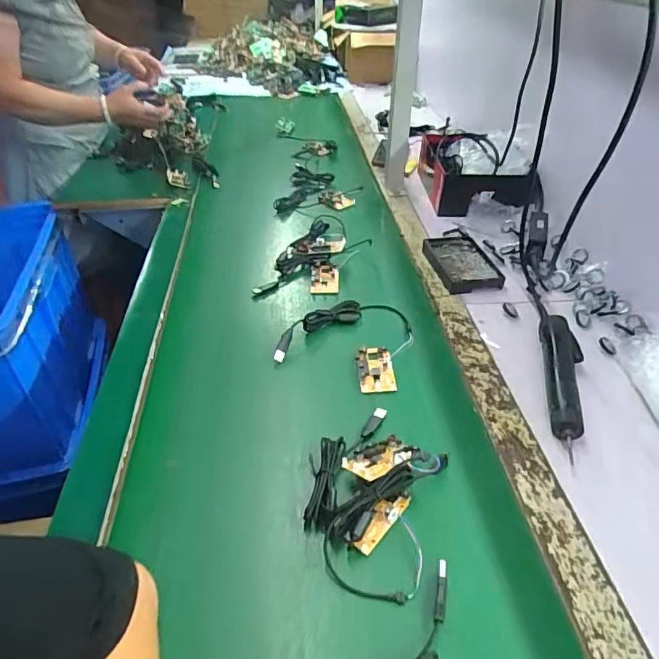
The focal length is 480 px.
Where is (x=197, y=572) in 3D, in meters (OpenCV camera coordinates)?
(-0.124, 0.227, 0.449)

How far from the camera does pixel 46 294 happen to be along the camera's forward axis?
971mm

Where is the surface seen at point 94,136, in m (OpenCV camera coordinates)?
(-0.663, -0.543, 1.355)

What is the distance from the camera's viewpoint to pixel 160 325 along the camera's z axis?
0.715 m

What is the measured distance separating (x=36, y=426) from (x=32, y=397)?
0.195 feet

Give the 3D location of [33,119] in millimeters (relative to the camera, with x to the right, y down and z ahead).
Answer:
(-741, -526, 1204)

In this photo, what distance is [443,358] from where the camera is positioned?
0.661 m

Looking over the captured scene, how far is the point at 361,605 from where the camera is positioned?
0.415 meters

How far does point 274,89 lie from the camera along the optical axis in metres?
2.020

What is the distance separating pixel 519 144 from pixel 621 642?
0.902m

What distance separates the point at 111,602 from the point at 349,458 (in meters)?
0.252

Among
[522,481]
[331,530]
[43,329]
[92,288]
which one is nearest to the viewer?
[331,530]

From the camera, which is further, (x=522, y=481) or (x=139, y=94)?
(x=139, y=94)

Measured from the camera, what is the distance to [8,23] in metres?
1.103

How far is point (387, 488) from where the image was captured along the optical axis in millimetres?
478

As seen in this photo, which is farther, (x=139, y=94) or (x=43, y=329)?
(x=139, y=94)

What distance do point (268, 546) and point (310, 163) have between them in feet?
3.413

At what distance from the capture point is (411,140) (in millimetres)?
1347

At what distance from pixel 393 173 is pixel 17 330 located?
888 millimetres

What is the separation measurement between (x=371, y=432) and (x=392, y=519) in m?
0.107

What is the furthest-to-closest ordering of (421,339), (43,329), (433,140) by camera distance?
(433,140), (43,329), (421,339)

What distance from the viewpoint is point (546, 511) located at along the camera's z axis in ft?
1.569

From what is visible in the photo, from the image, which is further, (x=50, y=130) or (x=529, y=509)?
(x=50, y=130)
